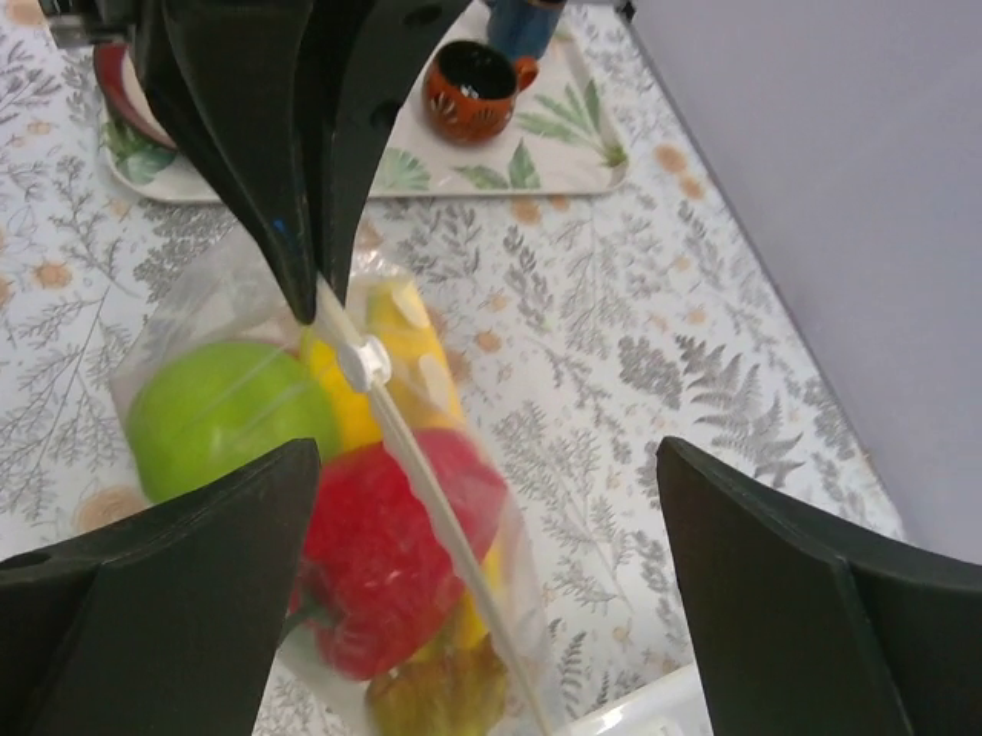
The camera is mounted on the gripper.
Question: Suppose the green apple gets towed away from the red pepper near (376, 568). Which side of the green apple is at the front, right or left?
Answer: left

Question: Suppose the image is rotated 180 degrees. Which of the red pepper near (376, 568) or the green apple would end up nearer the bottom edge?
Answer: the green apple

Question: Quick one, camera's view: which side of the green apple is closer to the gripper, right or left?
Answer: right

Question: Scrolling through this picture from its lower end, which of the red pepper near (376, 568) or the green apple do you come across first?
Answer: the red pepper

